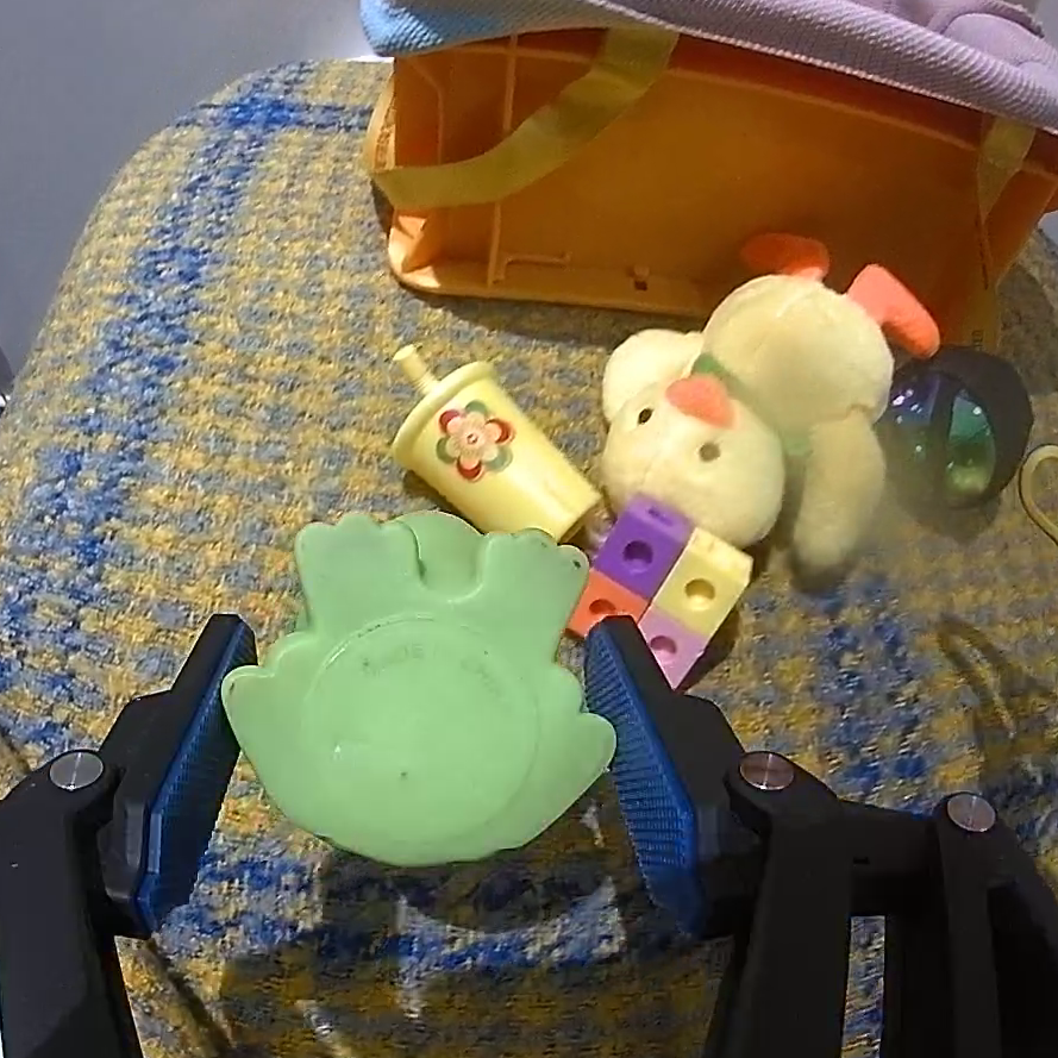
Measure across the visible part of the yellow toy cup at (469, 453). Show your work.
Real size ≈ 3.3 cm
Edge pixels: (432, 486), (521, 410)
Apparent size = sqrt((521 - 432)^2 + (486 - 410)^2) = 117 px
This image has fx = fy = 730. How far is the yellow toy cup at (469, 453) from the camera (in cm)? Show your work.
Depth = focal length * real size / apparent size = 730 * 3.3 / 117 = 20.6 cm
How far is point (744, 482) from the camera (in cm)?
18.7
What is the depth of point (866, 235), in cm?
24.1
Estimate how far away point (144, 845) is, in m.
0.065
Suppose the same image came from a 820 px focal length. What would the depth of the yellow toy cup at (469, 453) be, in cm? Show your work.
Depth = focal length * real size / apparent size = 820 * 3.3 / 117 = 23.1 cm
